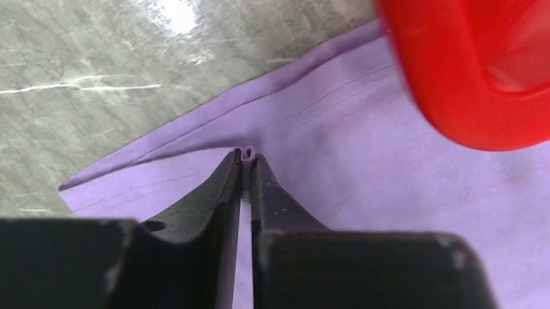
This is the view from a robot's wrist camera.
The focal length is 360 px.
Tool tip moves 36 millimeters along its heading. Still short of the red plastic tray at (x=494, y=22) afterwards?
Options: Yes | No
Answer:
No
Should you shift left or right to be lined up with the red plastic tray?
Options: left | right
Answer:
right
